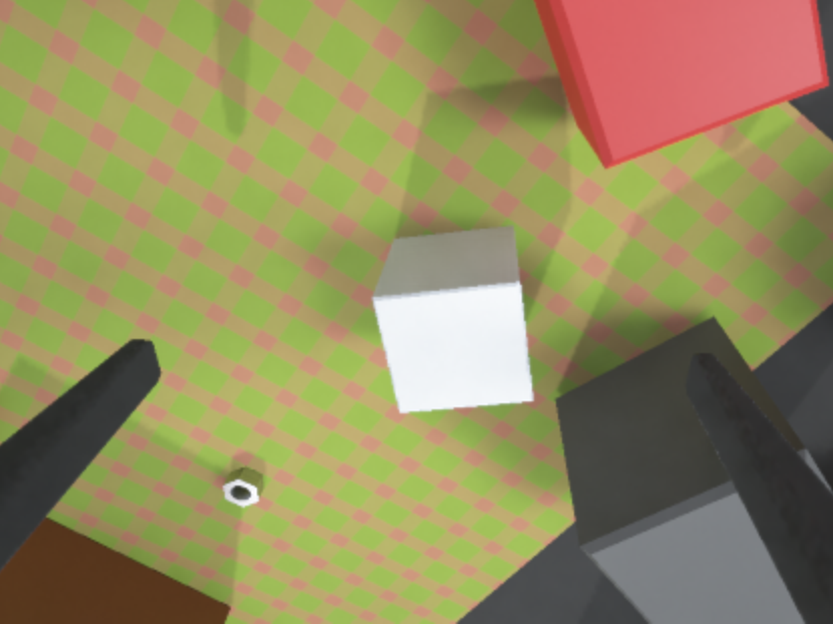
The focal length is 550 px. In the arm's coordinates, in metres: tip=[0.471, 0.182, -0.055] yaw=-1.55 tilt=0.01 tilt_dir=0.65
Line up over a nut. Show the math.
Nut: at (243, 486)
Where the gripper would land: (424, 351)
Error right in the picture: about -0.059 m
Error up in the picture: about -0.072 m
Picture right, in the arm's axes = (cos(yaw), sin(yaw)) = (cos(-1.55), sin(-1.55)) = (0.021, -1.000)
Picture up, in the arm's axes = (-sin(yaw), cos(yaw)) = (1.000, 0.021)
Move = error right * picture right + error up * picture up = -0.059 * (0.021, -1.000) + (-0.072) * (1.000, 0.021) = (-0.073, 0.057) m
New position = tip + move = (0.471, 0.182) + (-0.073, 0.057) = (0.398, 0.239) m
Distance to move = sqrt((-0.073)^2 + 0.057^2) = 0.093 m
Lined up before moving (within 0.02 m)? 0.093 >= 0.02, so no
